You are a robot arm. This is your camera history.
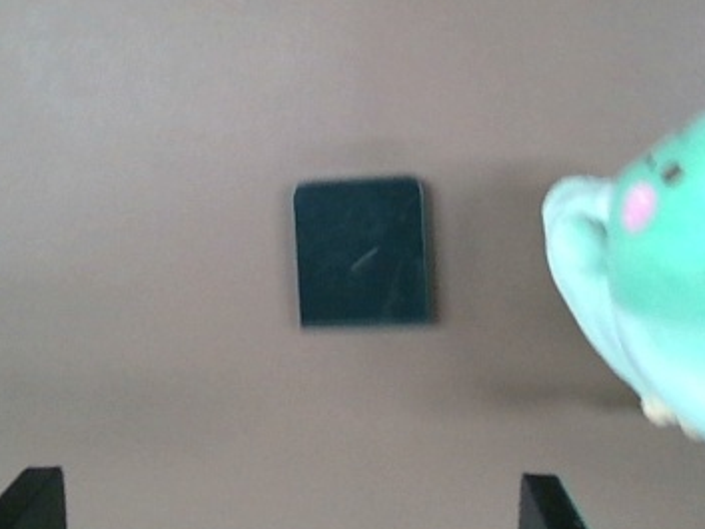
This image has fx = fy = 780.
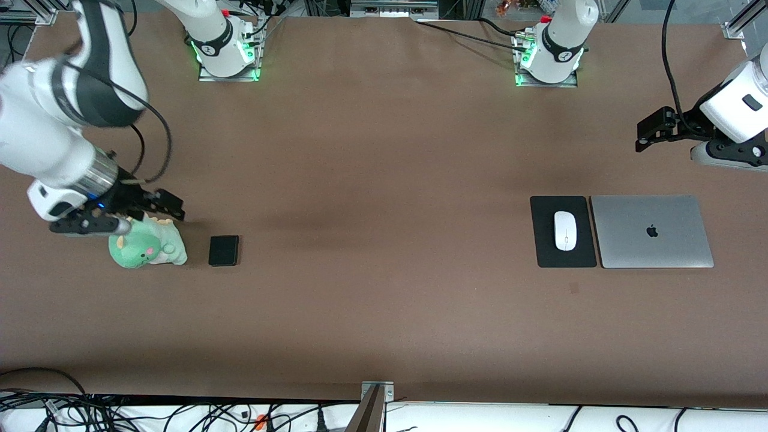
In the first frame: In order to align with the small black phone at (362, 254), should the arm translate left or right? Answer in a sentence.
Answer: To center on the small black phone at (362, 254), the arm must translate right.
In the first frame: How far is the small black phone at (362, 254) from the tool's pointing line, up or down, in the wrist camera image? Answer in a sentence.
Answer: In the gripper frame, the vertical correction needed to align with the small black phone at (362, 254) is 4 mm up.
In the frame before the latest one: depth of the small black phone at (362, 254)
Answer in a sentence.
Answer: Looking through the camera, the small black phone at (362, 254) is about 434 mm away.
